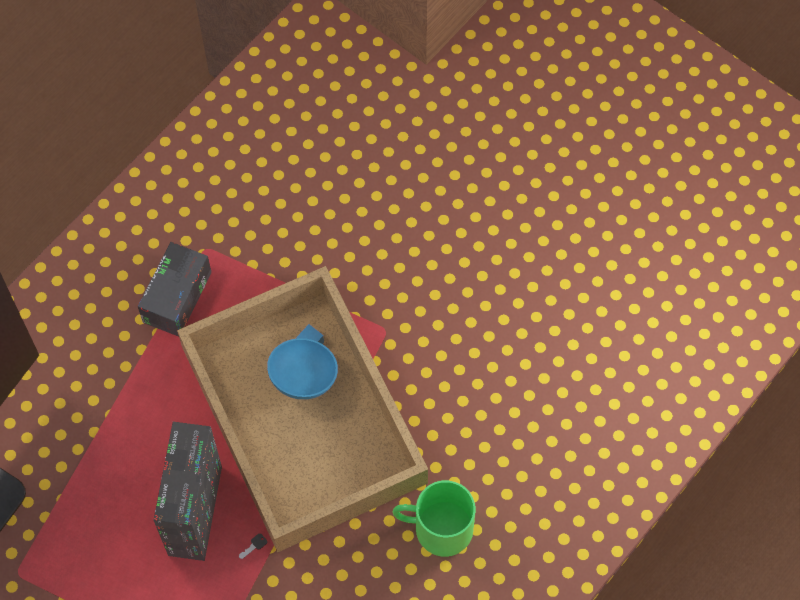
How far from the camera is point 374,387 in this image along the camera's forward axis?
3.167 metres

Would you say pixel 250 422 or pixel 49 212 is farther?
pixel 49 212

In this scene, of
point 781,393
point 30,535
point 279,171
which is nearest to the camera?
point 30,535

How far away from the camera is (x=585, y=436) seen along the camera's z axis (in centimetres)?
318.4

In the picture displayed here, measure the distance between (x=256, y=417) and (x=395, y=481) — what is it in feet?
0.880

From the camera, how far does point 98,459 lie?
10.405 feet

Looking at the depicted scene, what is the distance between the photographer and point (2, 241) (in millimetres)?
4106

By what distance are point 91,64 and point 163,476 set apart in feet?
5.085

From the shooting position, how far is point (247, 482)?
309.2 centimetres

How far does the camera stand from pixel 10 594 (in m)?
3.089

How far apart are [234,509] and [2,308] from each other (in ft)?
1.685

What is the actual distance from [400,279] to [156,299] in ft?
1.322

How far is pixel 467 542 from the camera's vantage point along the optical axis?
3.096 metres

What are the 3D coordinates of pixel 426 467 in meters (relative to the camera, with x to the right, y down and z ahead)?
(0.041, 0.259, 3.085)

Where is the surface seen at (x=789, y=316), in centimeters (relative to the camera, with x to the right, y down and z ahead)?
(63.7, 2.7, 326.3)

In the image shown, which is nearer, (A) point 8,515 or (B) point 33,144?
(A) point 8,515

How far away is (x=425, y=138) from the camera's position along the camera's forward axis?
11.130 feet
